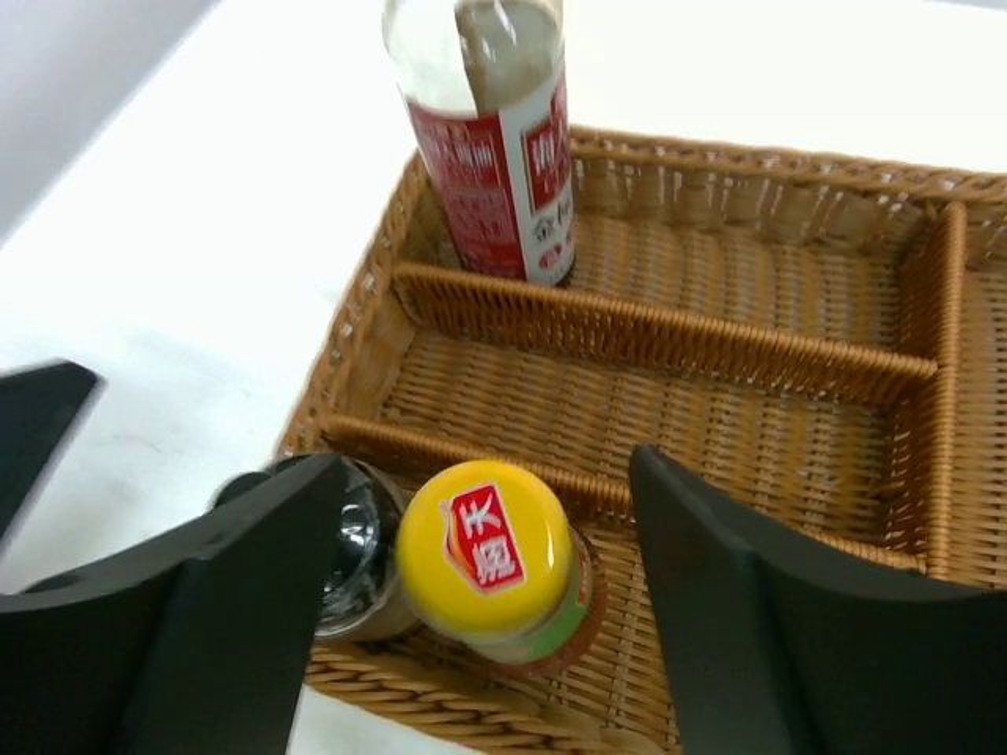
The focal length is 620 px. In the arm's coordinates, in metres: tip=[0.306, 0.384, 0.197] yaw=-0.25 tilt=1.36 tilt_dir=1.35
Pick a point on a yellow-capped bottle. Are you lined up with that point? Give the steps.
Yellow-capped bottle: pixel (497, 573)
Going straight down, the gripper lands at: (493, 477)
Error right in the picture: about 0.001 m
Error up in the picture: about -0.024 m
Picture right, in the arm's axes = (cos(yaw), sin(yaw)) = (cos(-0.25), sin(-0.25)) = (0.969, -0.247)
Picture up, in the arm's axes = (-sin(yaw), cos(yaw)) = (0.247, 0.969)
Move = error right * picture right + error up * picture up = 0.001 * (0.969, -0.247) + (-0.024) * (0.247, 0.969) = (-0.005, -0.024) m
Goal = tip + move = (0.306, 0.384) + (-0.005, -0.024) = (0.301, 0.360) m
Length of the move = sqrt((-0.005)^2 + (-0.024)^2) = 0.025 m
Lined up (within 0.02 m)? 0.025 >= 0.02, so no
